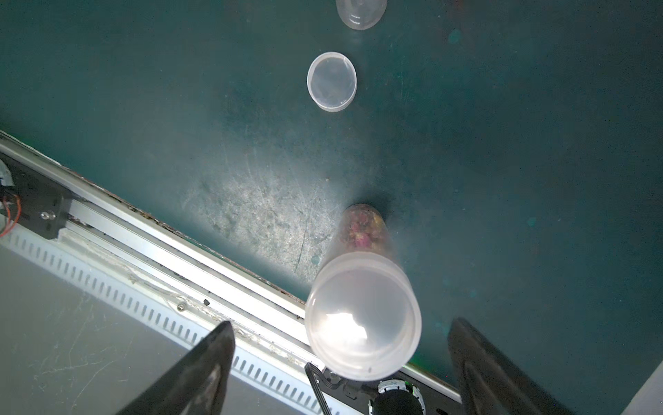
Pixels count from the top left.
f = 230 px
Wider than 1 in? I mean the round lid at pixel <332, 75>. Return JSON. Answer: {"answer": true}
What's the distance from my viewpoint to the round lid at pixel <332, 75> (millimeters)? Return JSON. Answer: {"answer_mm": 261}
